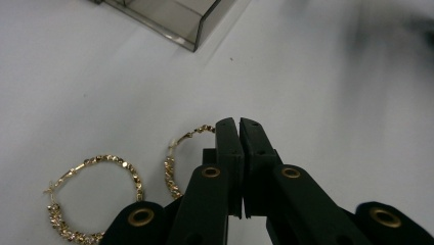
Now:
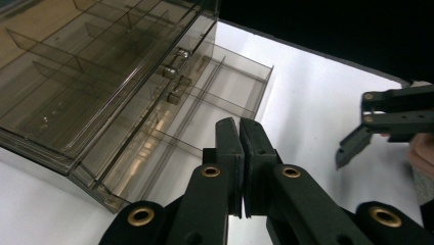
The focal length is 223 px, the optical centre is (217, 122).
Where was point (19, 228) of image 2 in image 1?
out of view
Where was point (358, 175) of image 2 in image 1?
[378, 30]
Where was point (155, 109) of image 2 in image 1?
out of view
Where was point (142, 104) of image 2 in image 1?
out of view
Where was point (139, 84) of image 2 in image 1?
out of view
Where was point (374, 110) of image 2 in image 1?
moved
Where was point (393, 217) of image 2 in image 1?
on the gripper
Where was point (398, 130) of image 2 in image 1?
moved
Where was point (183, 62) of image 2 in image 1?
out of view
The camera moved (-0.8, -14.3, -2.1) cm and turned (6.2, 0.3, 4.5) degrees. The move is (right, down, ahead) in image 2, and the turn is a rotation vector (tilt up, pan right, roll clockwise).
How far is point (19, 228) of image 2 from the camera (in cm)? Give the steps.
Same point in image 1: out of view, so can't triangulate
Estimated depth ≈ 18.1 cm
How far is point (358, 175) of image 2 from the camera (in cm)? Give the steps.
Same point in image 1: (378, 30)
Lens distortion: small
Corrected for the turn = (378, 30) rotated by (-6.2, -0.3, -4.5) degrees = (363, 46)
Disparity in y = 46 - 175 = -129 px
Pixels from centre = 46 - 122 = -76 px
Depth = (focal length * move down - pixels from centre * move ahead) / disparity = (223 * (-14.3) - (-76) * (-2.1)) / (-129) = (-3188.9 - 159.6) / (-129) = -3348.5 / (-129) = 26.0 cm
